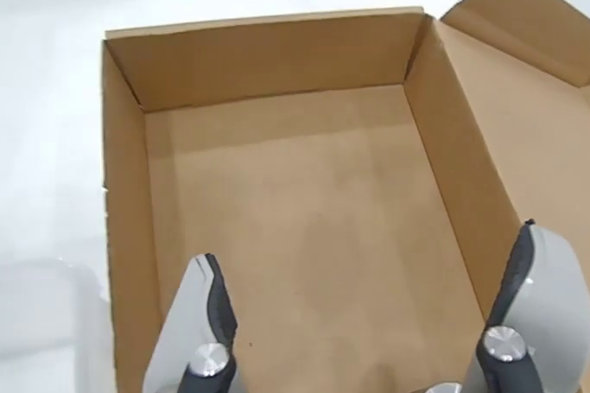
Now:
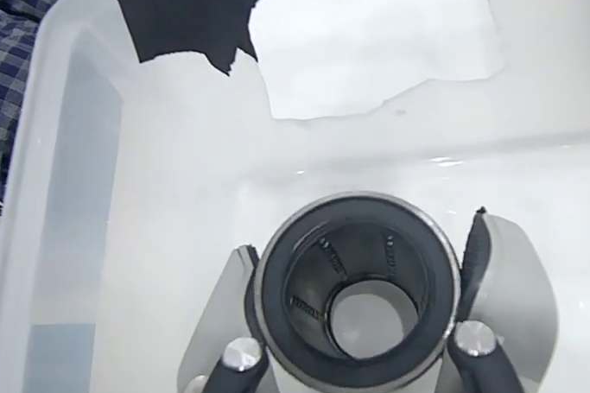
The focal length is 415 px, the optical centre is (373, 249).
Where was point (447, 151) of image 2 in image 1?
[5, 353]
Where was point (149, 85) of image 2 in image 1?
out of view
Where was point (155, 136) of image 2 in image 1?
out of view
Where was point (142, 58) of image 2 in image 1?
out of view
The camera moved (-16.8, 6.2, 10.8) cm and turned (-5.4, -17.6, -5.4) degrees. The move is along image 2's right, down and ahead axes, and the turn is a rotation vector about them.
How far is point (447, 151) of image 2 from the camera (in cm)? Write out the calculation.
In image 1: (5, 353)
Lens distortion: too large to triangulate
Depth: about 17.9 cm
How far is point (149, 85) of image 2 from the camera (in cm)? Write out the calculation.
In image 1: out of view, so can't triangulate
Depth: about 12.6 cm
